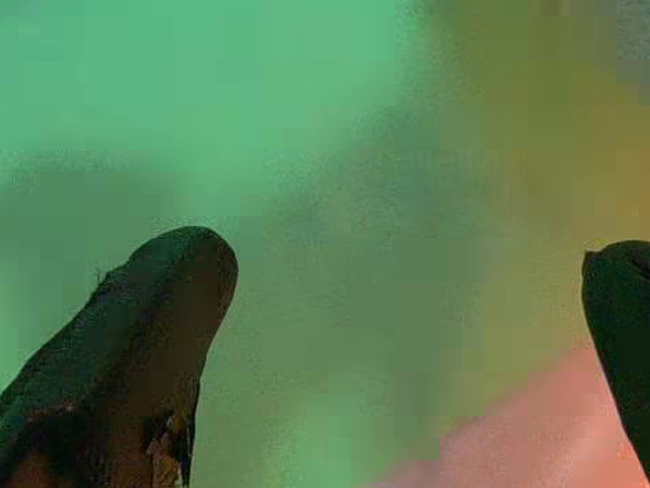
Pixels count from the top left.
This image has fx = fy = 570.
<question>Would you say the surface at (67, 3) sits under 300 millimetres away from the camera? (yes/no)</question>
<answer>yes</answer>
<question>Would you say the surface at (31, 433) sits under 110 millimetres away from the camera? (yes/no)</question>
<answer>yes</answer>
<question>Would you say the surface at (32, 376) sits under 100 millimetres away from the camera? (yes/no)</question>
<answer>yes</answer>
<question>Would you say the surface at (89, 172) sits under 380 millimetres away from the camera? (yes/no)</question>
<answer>yes</answer>
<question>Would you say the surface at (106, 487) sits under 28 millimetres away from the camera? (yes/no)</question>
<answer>no</answer>
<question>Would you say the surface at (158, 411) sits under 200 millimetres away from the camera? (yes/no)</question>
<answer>yes</answer>
